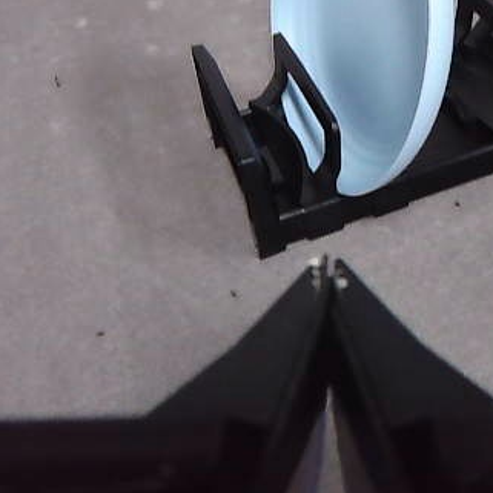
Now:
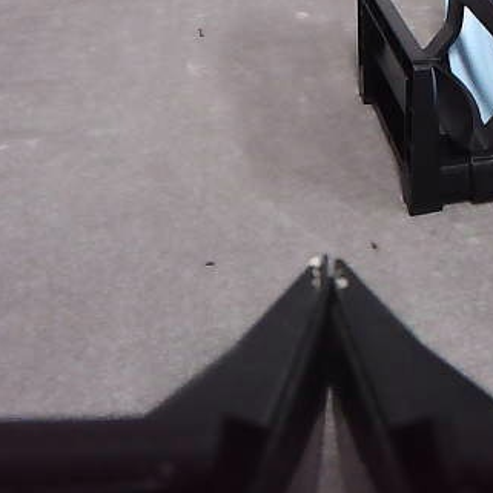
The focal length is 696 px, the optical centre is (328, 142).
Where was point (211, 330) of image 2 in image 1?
[110, 395]
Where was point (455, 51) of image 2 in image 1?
[286, 97]
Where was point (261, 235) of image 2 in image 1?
[141, 298]
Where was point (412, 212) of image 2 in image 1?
[262, 256]
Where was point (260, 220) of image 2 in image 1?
[138, 283]
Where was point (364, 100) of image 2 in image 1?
[215, 143]
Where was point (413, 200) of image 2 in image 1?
[261, 248]
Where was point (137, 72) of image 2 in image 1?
[4, 138]
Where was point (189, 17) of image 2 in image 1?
[44, 63]
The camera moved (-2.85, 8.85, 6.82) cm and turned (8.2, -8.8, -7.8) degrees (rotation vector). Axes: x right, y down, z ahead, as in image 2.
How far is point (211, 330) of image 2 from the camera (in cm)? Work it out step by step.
In image 1: (110, 395)
Lens distortion: small
Corrected for the turn = (110, 395) rotated by (-8.2, 8.8, 7.8) degrees = (174, 475)
Disparity in y = 475 - 330 = 145 px
Pixels from centre = 475 - 142 = 333 px
Depth = (focal length × move down - pixels from centre × move ahead) / disparity = (696 × 8.85 - 333 × 6.82) / 145 = (6159.6 - 2271.06) / 145 = 3888.54 / 145 = 26.8 cm
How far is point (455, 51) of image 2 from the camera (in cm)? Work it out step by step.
In image 1: (286, 97)
Lens distortion: small
Corrected for the turn = (286, 97) rotated by (-8.2, 8.8, 7.8) degrees = (393, 199)
Disparity in y = 199 - 51 = 148 px
Pixels from centre = 199 - 142 = 57 px
Depth = (focal length × move down - pixels from centre × move ahead) / disparity = (696 × 8.85 - 57 × 6.82) / 148 = (6159.6 - 388.74) / 148 = 5770.86 / 148 = 39.0 cm
